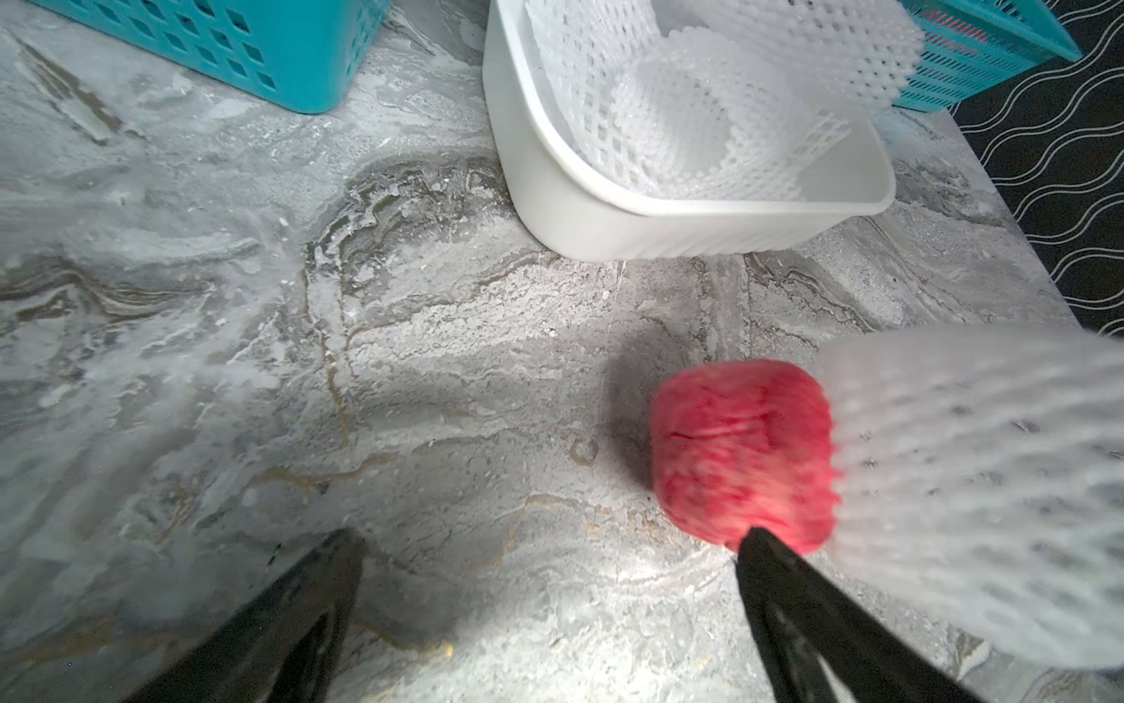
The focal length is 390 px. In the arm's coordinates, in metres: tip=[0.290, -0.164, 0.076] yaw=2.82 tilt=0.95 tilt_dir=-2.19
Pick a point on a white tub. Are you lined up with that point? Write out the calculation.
White tub: pixel (607, 224)
Going straight down, the gripper lands at: (489, 543)
Gap right in the picture ~ 0.032 m
Gap up in the picture ~ 0.115 m
Picture right, in the arm's axes = (cos(yaw), sin(yaw)) = (cos(2.82), sin(2.82)) = (-0.949, 0.316)
Picture up, in the arm's axes = (-sin(yaw), cos(yaw)) = (-0.316, -0.949)
Move = gap right * picture right + gap up * picture up = 0.032 * (-0.949, 0.316) + 0.115 * (-0.316, -0.949) = (-0.067, -0.099) m
New position = tip + move = (0.290, -0.164) + (-0.067, -0.099) = (0.223, -0.263) m
Distance to move = sqrt((-0.067)**2 + (-0.099)**2) = 0.120 m
Lined up (within 0.02 m)? 0.120 >= 0.02, so no
